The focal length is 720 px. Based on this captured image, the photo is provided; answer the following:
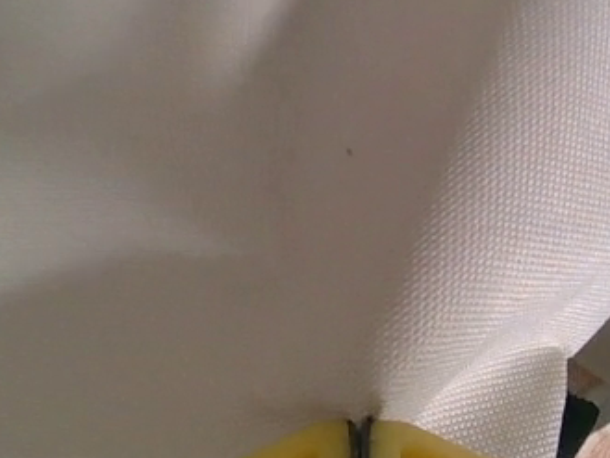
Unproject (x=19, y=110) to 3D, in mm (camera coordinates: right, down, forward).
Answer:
(-54, -22, 138)

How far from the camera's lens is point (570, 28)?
0.10 meters

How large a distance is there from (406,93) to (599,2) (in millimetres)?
32

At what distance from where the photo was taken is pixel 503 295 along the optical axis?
0.332 feet

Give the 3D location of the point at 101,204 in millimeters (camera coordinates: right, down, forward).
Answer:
(-38, -5, 138)

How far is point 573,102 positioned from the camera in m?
0.10

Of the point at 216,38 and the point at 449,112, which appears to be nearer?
the point at 449,112

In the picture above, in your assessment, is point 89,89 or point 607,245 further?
point 89,89

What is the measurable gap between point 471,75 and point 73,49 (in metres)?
0.08

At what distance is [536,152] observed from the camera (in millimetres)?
102

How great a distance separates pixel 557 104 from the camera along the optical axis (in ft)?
0.34

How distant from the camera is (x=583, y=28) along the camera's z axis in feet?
0.34

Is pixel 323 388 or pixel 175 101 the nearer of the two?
pixel 323 388

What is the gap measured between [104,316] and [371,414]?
5.9 cm

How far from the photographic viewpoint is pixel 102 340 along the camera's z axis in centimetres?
13.4

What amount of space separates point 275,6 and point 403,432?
0.272 ft

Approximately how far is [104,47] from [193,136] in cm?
2.4

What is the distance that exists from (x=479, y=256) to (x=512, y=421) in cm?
2.9

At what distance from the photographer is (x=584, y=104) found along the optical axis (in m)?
0.10

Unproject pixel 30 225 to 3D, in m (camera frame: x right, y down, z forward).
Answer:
(-0.052, -0.001, 0.139)

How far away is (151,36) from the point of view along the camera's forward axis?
5.40 inches
